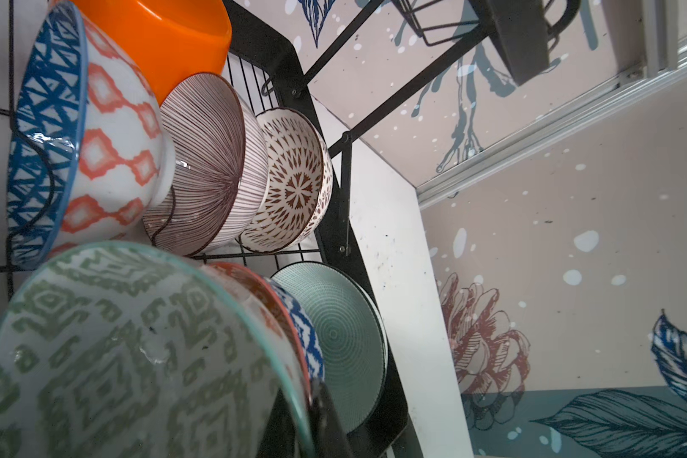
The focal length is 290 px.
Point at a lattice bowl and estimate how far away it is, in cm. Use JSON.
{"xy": [295, 182], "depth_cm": 26.9}
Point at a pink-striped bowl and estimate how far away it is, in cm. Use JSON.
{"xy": [211, 160], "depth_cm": 23.2}
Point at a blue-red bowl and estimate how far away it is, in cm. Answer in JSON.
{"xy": [75, 138], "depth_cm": 10.3}
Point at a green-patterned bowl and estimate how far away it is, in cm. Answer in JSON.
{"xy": [128, 370], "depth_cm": 12.7}
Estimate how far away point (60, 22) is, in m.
0.139
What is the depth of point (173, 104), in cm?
20.6
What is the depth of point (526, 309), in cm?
50.2
